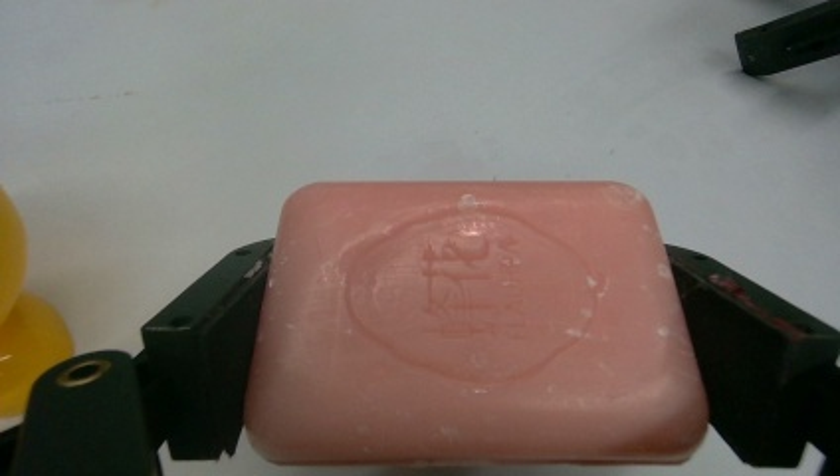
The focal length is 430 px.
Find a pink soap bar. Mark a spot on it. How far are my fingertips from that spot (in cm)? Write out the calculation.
Where the fingertips would meet: pixel (456, 266), depth ~ 11.4 cm
Pink soap bar: pixel (474, 340), depth ~ 6.9 cm
Ahead = object depth - fingertip depth = 6.9 - 11.4 = -4.5 cm
Right of the fingertips ~ -0.1 cm
Down from the fingertips ~ 0.9 cm
Total distance = sqrt(ahead**2 + right**2 + down**2) = sqrt((-4.5)**2 + (-0.1)**2 + 0.9**2) = 4.6 cm
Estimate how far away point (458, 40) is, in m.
0.216
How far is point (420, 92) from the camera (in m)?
0.196
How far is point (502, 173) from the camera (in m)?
0.173
